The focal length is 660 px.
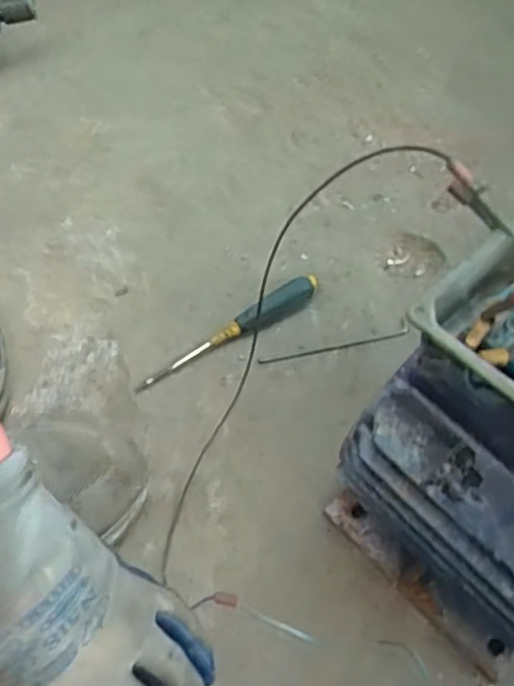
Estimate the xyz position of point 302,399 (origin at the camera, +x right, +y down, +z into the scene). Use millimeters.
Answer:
(39, 50, 573)

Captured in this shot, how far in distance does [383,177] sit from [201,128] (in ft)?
0.667

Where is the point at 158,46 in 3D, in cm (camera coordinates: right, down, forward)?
(-11.1, -32.9, 76.9)

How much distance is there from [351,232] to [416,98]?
20.4 cm

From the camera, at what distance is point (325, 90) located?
74.6 centimetres

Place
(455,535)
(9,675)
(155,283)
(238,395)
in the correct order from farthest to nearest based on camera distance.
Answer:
(155,283), (238,395), (455,535), (9,675)

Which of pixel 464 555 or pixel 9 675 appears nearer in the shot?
pixel 9 675

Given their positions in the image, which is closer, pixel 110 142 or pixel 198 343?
pixel 198 343

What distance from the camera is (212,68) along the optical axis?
0.790 m

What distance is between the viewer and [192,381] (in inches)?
22.84

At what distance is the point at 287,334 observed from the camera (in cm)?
59.8

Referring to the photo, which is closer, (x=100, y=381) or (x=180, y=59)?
(x=100, y=381)

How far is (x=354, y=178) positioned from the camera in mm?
695

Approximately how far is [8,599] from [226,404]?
1.029 feet

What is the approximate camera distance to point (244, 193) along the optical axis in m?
0.680

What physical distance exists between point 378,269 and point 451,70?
278 millimetres

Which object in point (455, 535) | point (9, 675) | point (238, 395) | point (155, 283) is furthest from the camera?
point (155, 283)

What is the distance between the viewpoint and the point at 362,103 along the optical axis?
2.366 ft

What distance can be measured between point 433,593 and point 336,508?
0.094 m

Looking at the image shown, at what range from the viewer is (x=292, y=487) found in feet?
1.747

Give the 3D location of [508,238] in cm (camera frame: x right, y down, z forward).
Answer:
(12.8, -5.2, 34.8)

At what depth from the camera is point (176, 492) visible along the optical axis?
529 millimetres

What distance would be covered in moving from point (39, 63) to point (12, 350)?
38.7 centimetres
